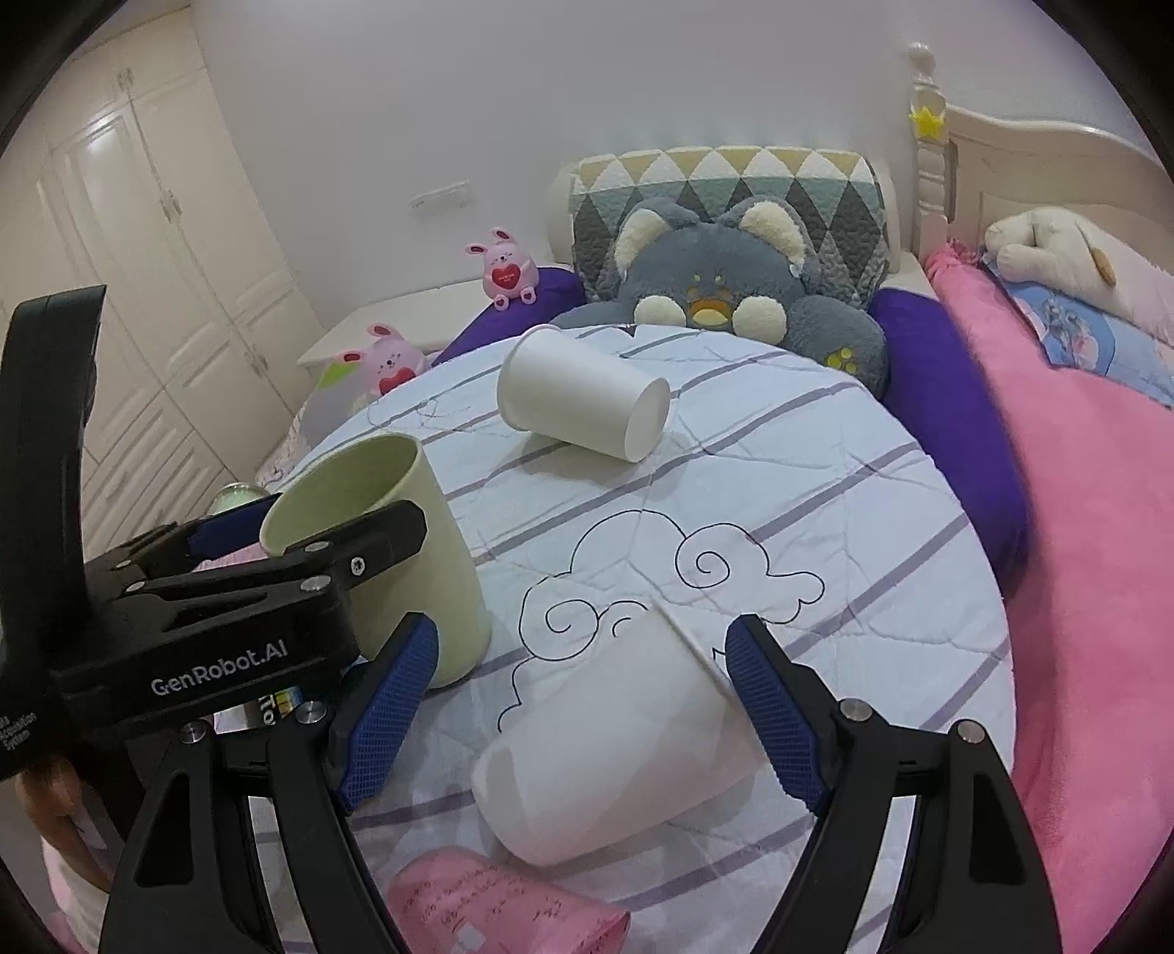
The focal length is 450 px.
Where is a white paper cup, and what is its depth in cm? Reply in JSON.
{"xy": [572, 392], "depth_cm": 24.5}
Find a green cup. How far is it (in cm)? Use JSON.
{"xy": [385, 468], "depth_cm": 18.0}
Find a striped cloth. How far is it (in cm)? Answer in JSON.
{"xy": [784, 501], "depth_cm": 22.1}
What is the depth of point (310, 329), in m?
1.663
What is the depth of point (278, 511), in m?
0.156
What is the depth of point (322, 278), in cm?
149.2
